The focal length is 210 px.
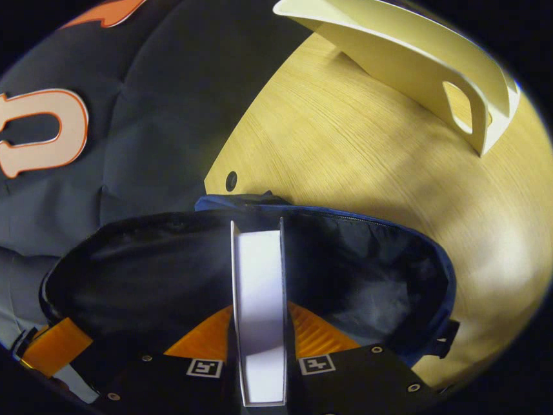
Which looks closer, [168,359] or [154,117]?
[168,359]

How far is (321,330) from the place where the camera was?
3.86 inches

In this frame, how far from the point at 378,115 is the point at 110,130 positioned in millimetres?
526

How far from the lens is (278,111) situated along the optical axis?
0.41 metres

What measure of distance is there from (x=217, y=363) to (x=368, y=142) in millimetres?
314

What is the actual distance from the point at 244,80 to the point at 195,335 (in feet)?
1.73

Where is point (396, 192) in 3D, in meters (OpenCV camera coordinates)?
(0.155, -0.024, 0.235)

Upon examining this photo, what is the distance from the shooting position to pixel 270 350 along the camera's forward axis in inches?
4.34

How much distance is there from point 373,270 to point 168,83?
1.631 feet

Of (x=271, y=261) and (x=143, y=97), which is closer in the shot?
(x=271, y=261)

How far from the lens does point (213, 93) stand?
397 mm

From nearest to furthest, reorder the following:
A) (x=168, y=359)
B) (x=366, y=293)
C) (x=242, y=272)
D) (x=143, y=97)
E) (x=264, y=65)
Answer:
(x=168, y=359) → (x=242, y=272) → (x=366, y=293) → (x=143, y=97) → (x=264, y=65)

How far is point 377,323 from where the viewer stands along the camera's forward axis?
0.18m

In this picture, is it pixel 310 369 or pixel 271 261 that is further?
pixel 271 261

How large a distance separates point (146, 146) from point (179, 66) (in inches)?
9.80

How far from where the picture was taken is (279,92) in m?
0.41

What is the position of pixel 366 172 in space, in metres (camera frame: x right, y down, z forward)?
(0.127, -0.055, 0.267)

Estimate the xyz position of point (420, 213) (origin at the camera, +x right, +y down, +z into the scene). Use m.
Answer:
(0.177, 0.006, 0.209)

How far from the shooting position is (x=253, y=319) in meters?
0.12

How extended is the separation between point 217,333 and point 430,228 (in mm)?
248

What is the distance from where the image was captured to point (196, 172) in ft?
1.99

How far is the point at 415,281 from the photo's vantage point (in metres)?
0.17

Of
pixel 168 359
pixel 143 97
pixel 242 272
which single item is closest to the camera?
pixel 168 359
